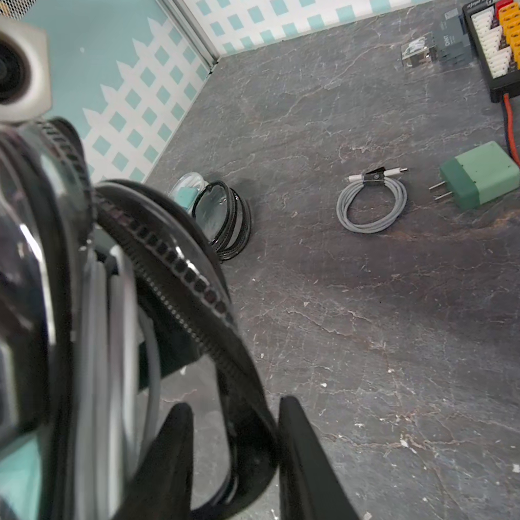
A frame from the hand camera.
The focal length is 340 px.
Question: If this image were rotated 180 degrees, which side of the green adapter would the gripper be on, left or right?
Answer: Right.

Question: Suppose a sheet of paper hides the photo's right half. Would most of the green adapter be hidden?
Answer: Yes.

